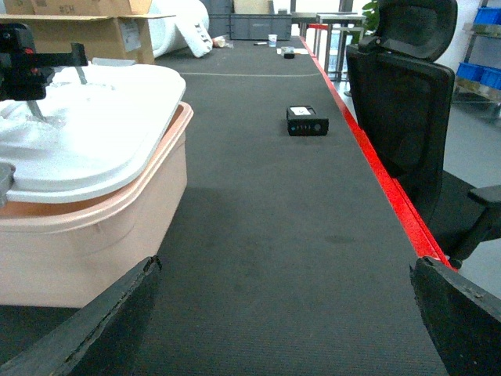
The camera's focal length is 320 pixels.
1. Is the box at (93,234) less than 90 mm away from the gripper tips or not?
no
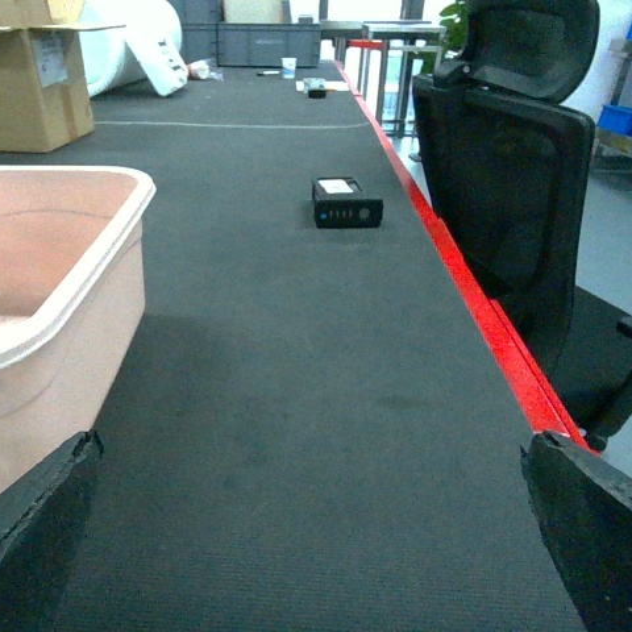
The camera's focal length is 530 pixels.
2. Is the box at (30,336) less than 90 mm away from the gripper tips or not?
no
